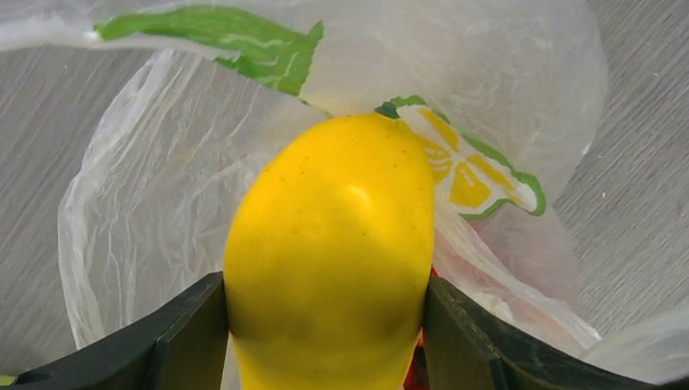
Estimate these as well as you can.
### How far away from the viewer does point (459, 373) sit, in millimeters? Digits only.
97

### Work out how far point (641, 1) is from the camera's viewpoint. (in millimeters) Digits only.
303

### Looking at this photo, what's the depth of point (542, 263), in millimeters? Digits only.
305

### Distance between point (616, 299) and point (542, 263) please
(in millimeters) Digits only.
51

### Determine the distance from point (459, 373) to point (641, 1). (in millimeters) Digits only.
298

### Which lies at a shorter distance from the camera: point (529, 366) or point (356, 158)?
point (529, 366)

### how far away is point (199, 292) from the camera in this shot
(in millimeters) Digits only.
121

